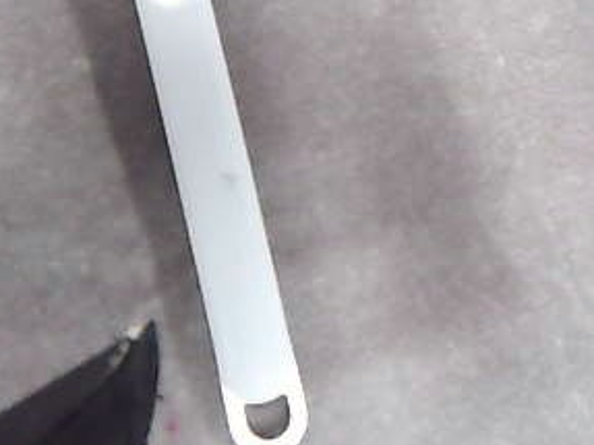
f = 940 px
depth to the point at 212,69: 24.3 centimetres.
the cup brush @ 197,133 distance to camera: 24.0 centimetres.
estimated depth of the point at 421,224: 25.7 centimetres.
viewer distance to the point at 454,394: 24.7 centimetres.
distance from camera to the point at 114,257: 24.6 centimetres.
